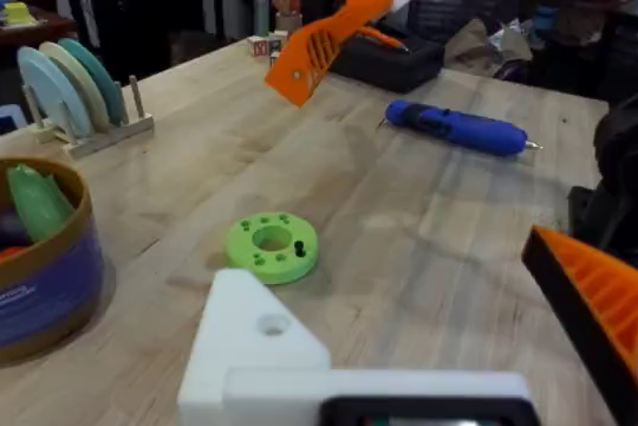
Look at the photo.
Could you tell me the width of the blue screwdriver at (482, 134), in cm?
4.5 centimeters.
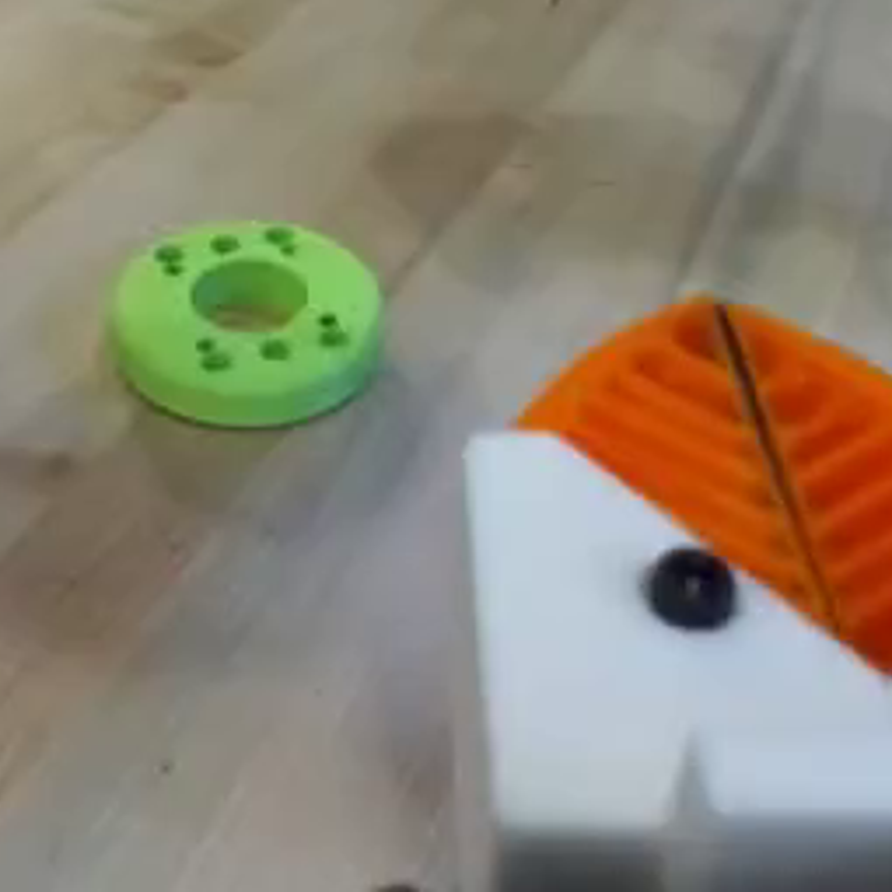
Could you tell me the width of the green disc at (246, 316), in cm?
8.5 centimeters.
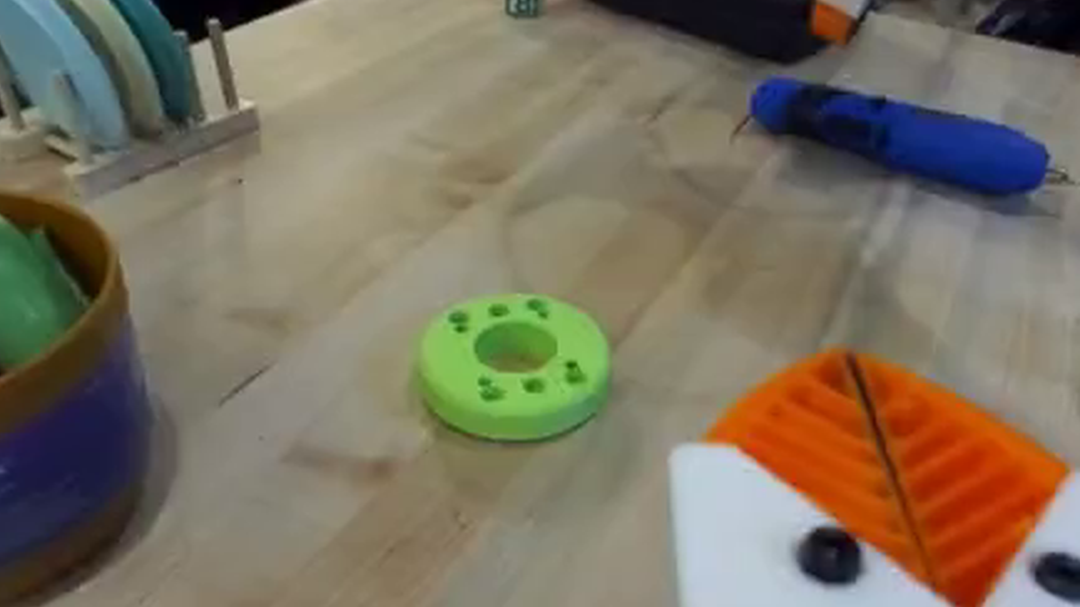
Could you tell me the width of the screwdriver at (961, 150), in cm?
4.3 centimeters.
